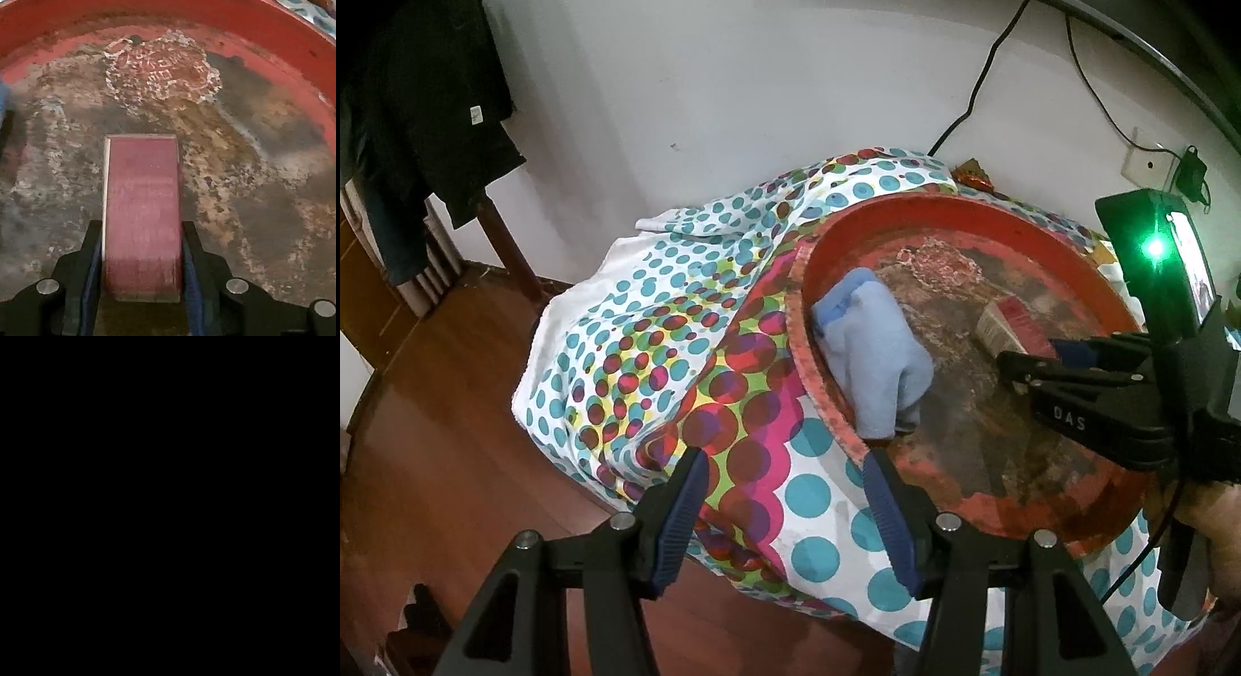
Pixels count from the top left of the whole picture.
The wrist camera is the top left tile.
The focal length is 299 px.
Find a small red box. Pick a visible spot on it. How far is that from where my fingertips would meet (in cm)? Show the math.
Where the fingertips would meet: pixel (143, 235), depth ≈ 12.9 cm
Small red box: pixel (142, 213), depth ≈ 11.2 cm
Forward = object depth − fingertip depth = 11.2 − 12.9 = -1.7 cm
Right of the fingertips ≈ -0.1 cm
Down from the fingertips ≈ -1.4 cm
Straight-line distance = √(forward² + right² + down²) = √((-1.7)² + (-0.1)² + (-1.4)²) = 2.2 cm
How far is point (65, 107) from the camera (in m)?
0.176
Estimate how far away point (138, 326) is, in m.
0.118
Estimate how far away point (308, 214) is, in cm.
14.7
